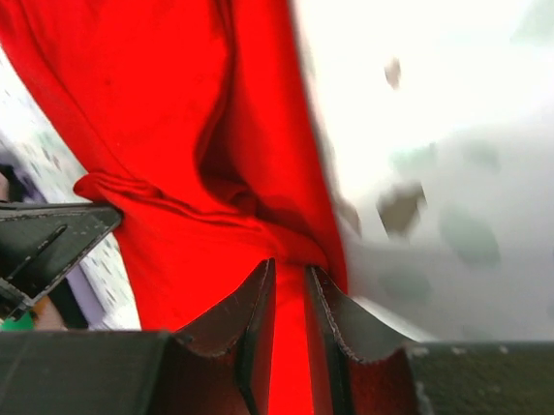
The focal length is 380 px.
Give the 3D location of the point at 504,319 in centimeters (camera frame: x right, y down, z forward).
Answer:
(6.3, 3.1, 10.2)

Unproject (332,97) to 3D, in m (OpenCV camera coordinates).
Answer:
(0.016, -0.031, 0.109)

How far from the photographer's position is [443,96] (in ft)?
0.29

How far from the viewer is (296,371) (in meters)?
0.18

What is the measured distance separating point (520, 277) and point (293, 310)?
0.10 meters

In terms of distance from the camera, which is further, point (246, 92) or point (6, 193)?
point (6, 193)

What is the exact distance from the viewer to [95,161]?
0.26 meters

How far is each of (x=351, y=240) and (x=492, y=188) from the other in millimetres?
53

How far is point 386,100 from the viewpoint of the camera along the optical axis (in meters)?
0.10

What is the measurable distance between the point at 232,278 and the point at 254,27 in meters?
0.12

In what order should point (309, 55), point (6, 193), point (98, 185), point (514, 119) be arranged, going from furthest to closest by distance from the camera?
point (6, 193), point (98, 185), point (309, 55), point (514, 119)

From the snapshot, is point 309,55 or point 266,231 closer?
point 309,55

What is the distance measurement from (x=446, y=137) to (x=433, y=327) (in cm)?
6.5

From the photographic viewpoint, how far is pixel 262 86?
123 mm

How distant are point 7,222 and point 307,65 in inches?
9.53

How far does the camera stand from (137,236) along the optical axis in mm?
272

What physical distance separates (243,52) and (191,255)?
129 millimetres

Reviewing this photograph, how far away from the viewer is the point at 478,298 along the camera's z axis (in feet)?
0.34

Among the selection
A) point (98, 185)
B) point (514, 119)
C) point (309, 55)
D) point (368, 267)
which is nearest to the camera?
point (514, 119)

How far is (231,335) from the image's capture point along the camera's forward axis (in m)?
0.08

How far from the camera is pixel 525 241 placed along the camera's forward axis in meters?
0.09

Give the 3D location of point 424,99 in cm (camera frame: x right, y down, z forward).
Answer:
(3.5, -2.6, 9.1)

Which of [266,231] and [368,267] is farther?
[266,231]
